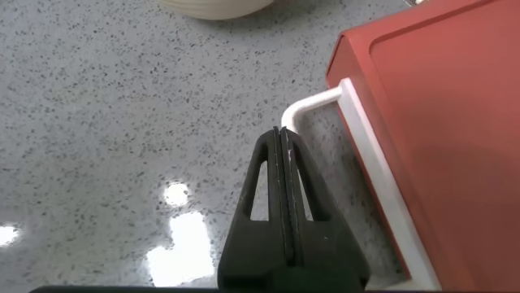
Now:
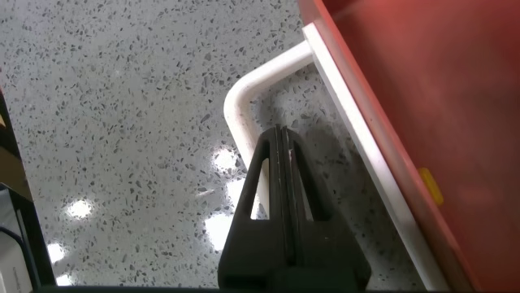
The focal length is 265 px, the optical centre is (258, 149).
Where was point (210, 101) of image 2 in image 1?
[145, 162]
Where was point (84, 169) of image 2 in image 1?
[38, 202]
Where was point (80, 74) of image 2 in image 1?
[50, 130]
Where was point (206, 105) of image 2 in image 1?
[142, 164]
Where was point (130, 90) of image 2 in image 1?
[88, 147]
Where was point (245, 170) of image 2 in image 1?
[163, 211]
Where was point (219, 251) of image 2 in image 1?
[137, 270]
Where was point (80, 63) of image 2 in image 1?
[51, 123]
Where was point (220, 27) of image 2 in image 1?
[159, 114]
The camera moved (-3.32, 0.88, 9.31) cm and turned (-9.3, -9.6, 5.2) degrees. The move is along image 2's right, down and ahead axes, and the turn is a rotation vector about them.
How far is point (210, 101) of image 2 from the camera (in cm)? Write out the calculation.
Same point in image 1: (145, 162)
Lens distortion: small
Without the rotation = (145, 162) rotated by (9.3, 9.6, -5.2) degrees = (194, 127)
Shift in y = 127 - 101 = 26 px
Pixels from centre = 127 - 149 = -22 px
Depth = (focal length * move down - pixels from centre * move ahead) / shift = (265 * 0.88 - (-22) * 9.31) / 26 = (233.2 - (-204.82)) / 26 = 438.02 / 26 = 16.8 cm
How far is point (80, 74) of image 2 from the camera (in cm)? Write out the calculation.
Same point in image 1: (50, 130)
Lens distortion: small
Without the rotation = (50, 130) rotated by (9.3, 9.6, -5.2) degrees = (108, 106)
Shift in y = 106 - 74 = 32 px
Pixels from centre = 106 - 149 = -43 px
Depth = (focal length * move down - pixels from centre * move ahead) / shift = (265 * 0.88 - (-43) * 9.31) / 32 = (233.2 - (-400.33)) / 32 = 633.53 / 32 = 19.8 cm
